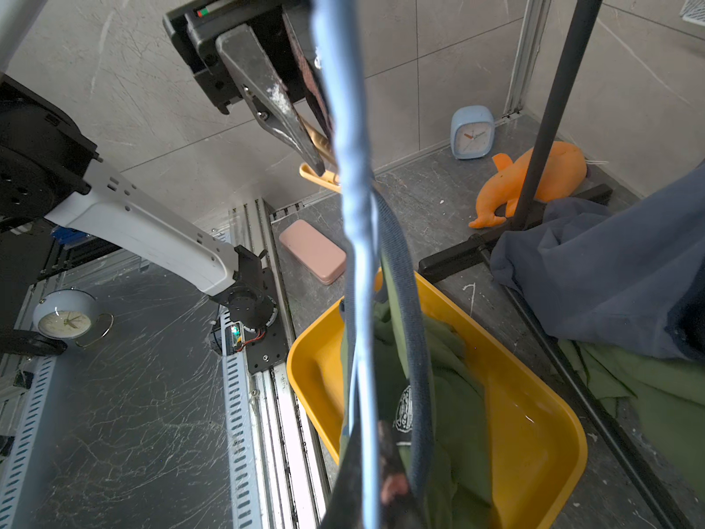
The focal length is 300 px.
**Question:** How wide is the blue clock, so I know how far to open the claw?
**Answer:** My estimate is 96 mm.

**Question:** Measure how far the orange plush toy at 564,175 and the blue clock at 473,122 are from each other.
**Answer:** Estimated: 216 mm.

